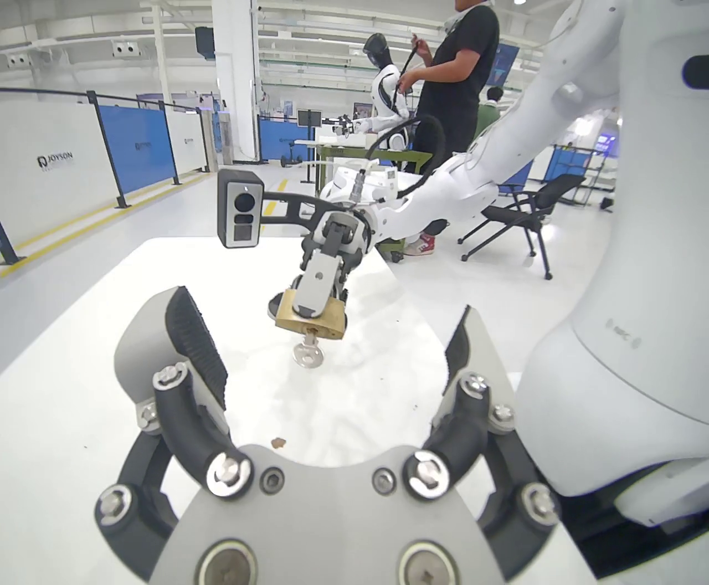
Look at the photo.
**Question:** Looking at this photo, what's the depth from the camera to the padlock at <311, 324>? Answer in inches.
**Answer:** 7 inches

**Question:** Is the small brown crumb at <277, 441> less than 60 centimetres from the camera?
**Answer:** yes

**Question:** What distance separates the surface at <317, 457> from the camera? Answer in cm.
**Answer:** 25 centimetres

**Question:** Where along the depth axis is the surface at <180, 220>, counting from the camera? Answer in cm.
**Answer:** 269 centimetres

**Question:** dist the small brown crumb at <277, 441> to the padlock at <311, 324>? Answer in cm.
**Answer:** 16 centimetres

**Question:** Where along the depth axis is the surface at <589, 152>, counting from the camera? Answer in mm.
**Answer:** 4459 millimetres

